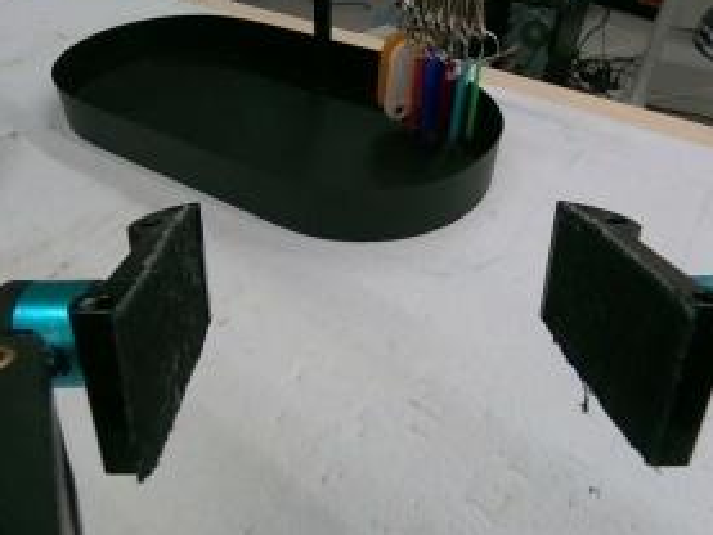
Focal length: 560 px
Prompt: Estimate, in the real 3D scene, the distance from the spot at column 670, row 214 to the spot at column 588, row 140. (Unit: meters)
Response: Looks like 0.079 metres.

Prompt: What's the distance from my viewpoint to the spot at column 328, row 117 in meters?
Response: It's about 0.361 metres away.

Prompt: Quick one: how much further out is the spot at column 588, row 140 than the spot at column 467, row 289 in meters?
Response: Around 0.103 metres, I think.

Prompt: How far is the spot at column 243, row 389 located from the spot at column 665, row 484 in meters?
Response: Roughly 0.145 metres in a straight line.

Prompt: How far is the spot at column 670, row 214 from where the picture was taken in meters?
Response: It's 0.295 metres away.

